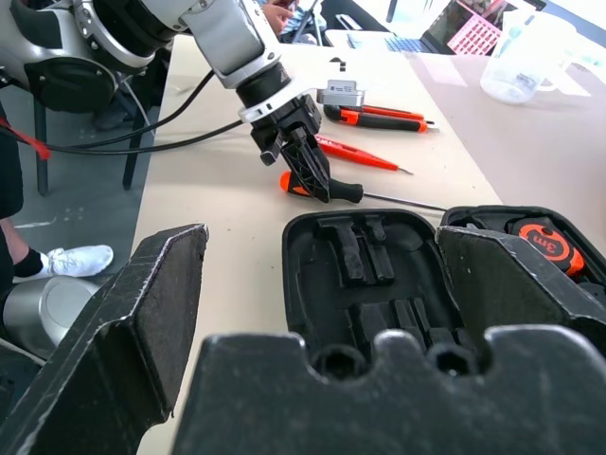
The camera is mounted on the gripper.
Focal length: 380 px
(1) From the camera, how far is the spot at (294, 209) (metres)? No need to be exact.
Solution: 0.38 m.
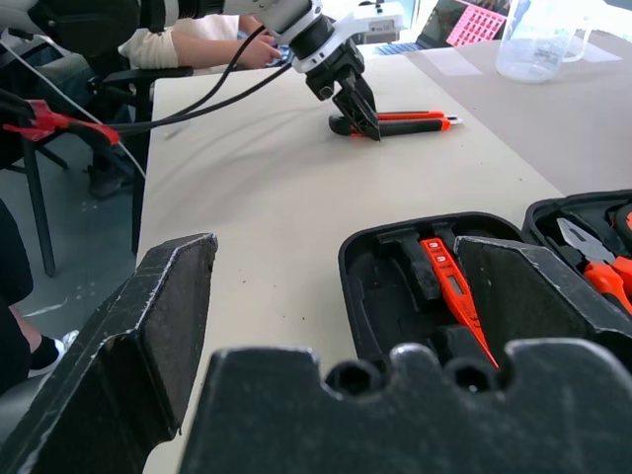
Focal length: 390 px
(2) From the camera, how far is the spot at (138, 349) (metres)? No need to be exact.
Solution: 0.06 m.
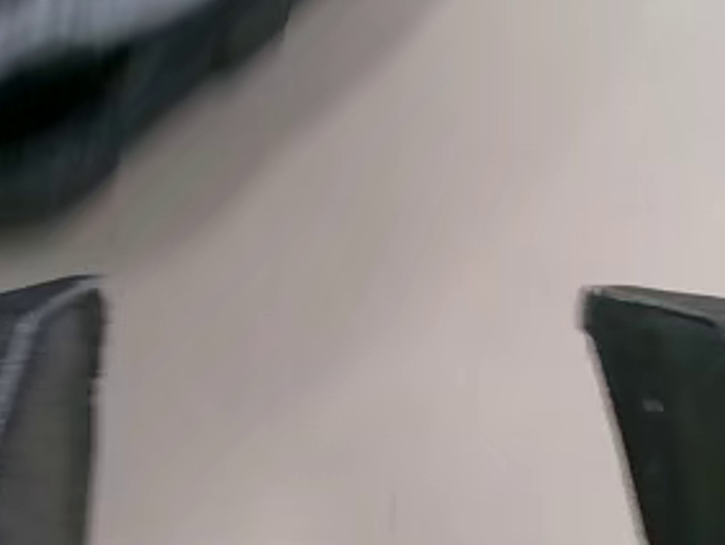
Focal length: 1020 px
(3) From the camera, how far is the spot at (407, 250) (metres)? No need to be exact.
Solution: 0.18 m.
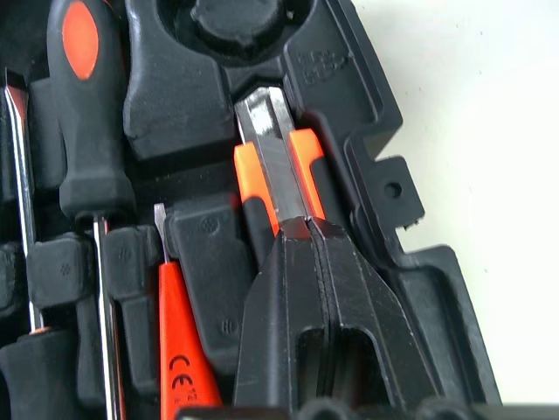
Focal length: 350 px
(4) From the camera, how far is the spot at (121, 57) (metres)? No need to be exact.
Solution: 0.12 m.
